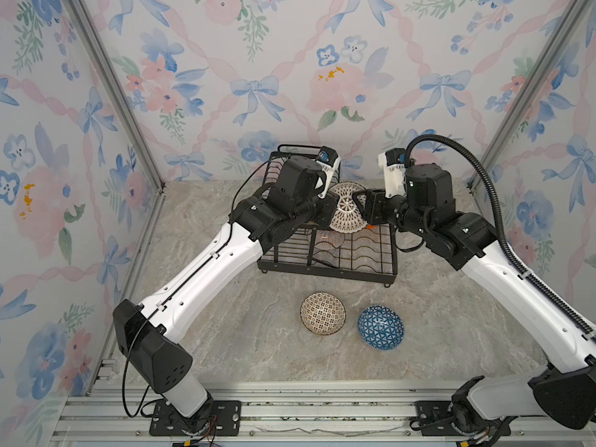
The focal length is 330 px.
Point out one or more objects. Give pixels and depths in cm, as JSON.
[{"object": "blue triangle pattern bowl", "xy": [380, 326], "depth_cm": 88.3}, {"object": "aluminium base rail", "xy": [248, 426], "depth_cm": 74.4}]
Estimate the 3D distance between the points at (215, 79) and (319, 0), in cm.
35.1
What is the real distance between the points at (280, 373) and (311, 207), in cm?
46.2
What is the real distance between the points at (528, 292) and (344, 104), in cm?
75.5
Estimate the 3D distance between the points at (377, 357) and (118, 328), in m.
0.631
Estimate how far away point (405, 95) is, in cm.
100.3
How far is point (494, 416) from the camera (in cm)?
62.0
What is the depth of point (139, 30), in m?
0.854
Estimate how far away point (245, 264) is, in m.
0.499
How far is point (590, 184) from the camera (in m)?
0.777
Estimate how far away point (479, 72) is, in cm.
94.5
